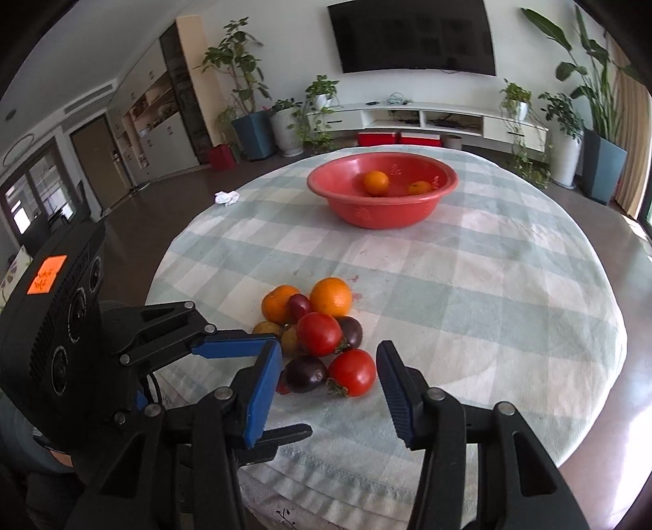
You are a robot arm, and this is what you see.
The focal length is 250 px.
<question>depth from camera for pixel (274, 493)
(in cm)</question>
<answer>approximately 11.6 centimetres</answer>
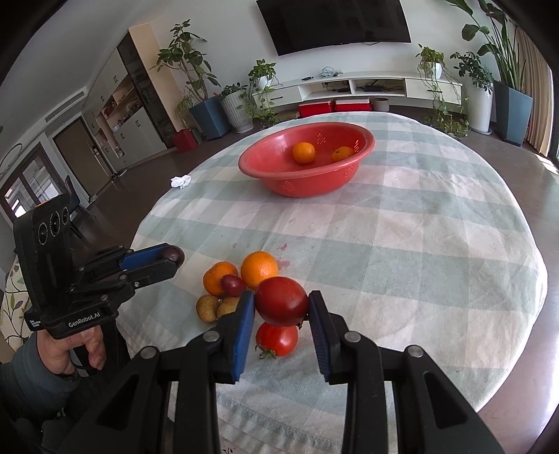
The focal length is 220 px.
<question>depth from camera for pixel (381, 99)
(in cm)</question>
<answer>approximately 151.8 centimetres</answer>
